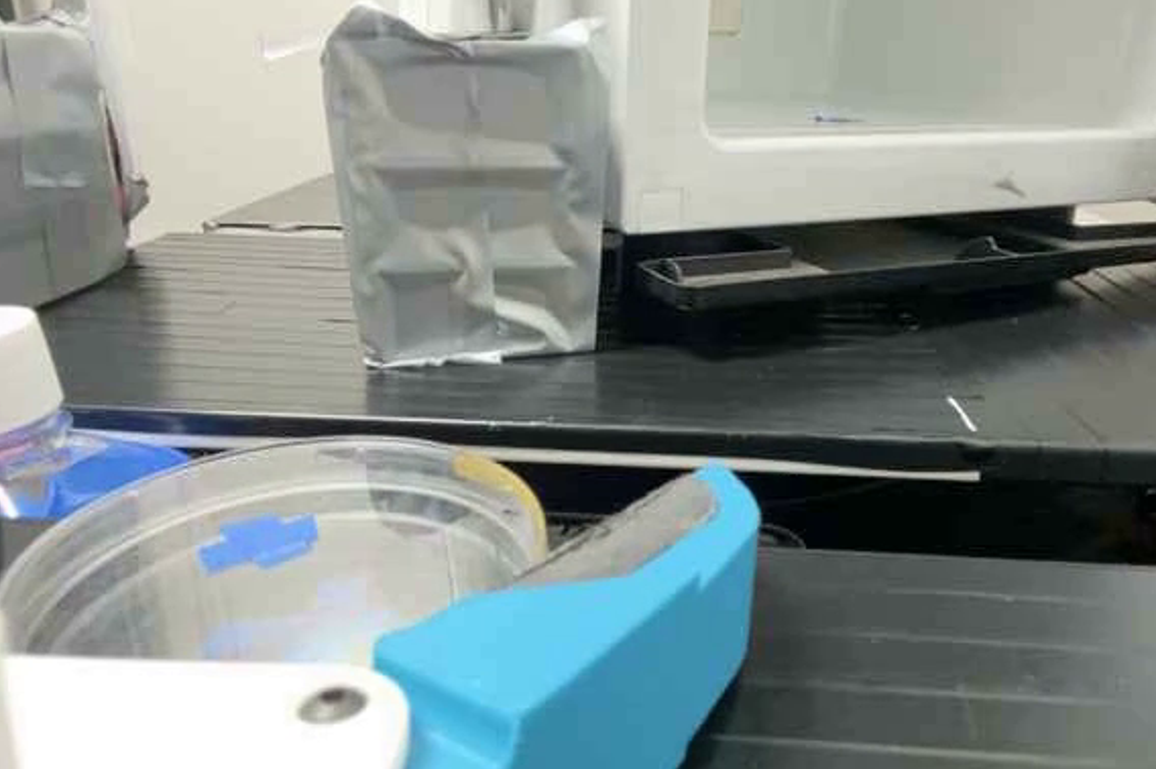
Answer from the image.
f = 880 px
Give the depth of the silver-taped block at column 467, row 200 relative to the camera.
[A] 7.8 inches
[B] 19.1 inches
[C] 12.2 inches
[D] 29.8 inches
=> C
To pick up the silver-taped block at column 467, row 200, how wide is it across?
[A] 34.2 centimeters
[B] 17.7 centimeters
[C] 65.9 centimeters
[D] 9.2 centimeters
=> D
